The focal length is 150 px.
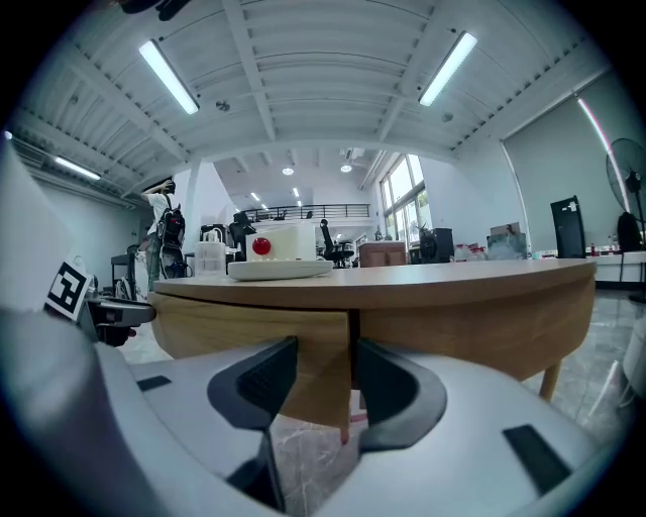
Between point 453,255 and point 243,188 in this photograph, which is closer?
point 453,255

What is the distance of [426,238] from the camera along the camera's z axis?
120.99 inches

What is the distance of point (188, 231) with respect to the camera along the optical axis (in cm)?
196.9

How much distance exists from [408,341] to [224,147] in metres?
3.57

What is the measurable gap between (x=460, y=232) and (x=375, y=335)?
13.505 feet

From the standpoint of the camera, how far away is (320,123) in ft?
6.95

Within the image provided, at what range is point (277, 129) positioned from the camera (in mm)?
2147

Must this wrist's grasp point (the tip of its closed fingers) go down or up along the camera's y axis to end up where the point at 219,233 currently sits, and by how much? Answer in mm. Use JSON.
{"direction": "up", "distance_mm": 477}

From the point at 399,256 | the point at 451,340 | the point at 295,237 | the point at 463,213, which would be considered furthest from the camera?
the point at 463,213

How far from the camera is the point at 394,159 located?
17.459 feet

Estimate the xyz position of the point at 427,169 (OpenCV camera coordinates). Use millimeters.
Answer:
(2931, -2646, 3518)

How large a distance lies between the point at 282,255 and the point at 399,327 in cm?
20.0

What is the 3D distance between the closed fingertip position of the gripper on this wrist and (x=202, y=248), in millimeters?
296

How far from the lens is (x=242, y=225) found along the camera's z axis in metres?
2.36

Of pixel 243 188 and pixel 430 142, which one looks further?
pixel 243 188

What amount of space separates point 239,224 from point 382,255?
2.32 m

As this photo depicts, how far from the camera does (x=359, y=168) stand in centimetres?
614.0

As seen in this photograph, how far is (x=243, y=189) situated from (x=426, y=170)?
6.88 metres

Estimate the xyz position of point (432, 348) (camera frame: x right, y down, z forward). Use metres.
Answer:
(0.097, 0.080, 0.111)

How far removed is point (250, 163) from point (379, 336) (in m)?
7.57

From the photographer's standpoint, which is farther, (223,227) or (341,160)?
(341,160)

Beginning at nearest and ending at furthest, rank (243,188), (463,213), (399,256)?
(399,256)
(463,213)
(243,188)

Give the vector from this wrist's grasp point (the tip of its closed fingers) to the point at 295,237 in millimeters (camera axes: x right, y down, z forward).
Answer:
(-44, -92, 143)

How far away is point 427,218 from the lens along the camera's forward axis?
14.054ft

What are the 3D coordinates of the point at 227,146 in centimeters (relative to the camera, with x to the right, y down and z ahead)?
(-182.4, -212.4, 215.3)

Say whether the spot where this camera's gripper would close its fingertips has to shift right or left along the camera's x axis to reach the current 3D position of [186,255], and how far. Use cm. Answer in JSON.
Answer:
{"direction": "left", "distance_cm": 202.4}

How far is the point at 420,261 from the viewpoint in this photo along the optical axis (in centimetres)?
349.6
